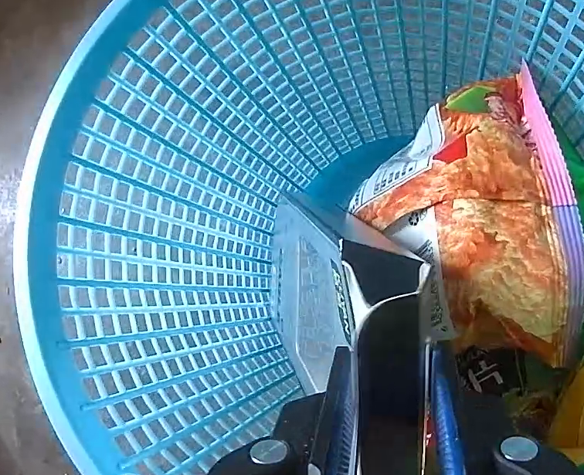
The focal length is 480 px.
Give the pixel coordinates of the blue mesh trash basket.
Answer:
[209,106]

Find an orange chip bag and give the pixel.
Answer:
(494, 230)

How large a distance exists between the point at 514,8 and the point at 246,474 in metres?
0.190

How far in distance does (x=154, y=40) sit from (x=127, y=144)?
4.4 centimetres

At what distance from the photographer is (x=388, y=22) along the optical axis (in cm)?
19.7

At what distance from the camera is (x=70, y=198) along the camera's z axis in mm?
173

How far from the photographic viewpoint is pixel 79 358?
0.160m

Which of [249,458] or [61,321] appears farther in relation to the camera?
[61,321]

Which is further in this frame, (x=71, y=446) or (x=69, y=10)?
(x=69, y=10)

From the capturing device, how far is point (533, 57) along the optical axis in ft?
0.580

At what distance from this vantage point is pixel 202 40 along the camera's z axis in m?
0.177

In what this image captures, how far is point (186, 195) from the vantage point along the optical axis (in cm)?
21.2

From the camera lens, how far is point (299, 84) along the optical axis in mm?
224

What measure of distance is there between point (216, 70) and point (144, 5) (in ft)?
0.159

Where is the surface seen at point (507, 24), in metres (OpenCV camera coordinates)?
(0.088, -0.093, 0.173)

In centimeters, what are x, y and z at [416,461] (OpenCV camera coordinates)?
(2.7, 5.2, 9.9)

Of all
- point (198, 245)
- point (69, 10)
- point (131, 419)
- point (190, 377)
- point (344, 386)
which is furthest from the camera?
point (69, 10)

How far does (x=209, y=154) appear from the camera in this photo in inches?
8.54

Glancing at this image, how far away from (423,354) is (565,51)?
0.141 metres
